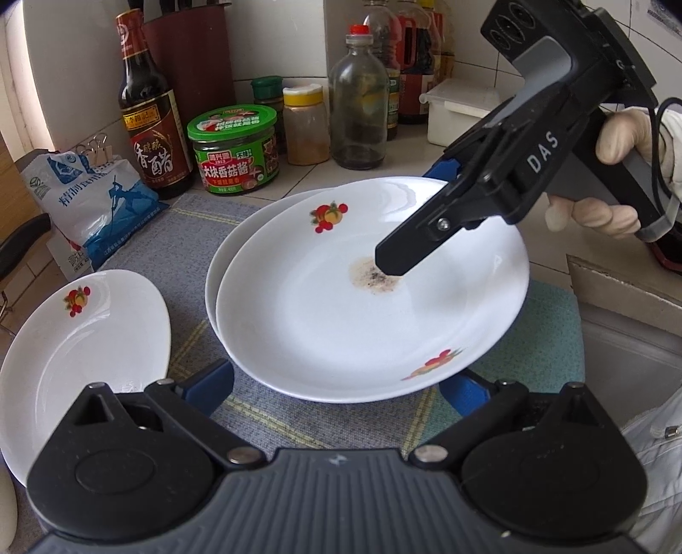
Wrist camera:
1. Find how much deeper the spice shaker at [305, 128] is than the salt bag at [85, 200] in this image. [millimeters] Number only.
102
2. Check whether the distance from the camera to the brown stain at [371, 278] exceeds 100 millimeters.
yes
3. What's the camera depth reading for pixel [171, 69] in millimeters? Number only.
274
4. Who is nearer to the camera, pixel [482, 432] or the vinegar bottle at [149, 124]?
pixel [482, 432]
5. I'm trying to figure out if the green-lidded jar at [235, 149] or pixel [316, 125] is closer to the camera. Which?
green-lidded jar at [235, 149]
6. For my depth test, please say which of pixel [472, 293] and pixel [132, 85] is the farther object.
pixel [132, 85]
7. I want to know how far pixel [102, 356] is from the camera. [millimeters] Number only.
188
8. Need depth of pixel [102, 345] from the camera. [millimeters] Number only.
193
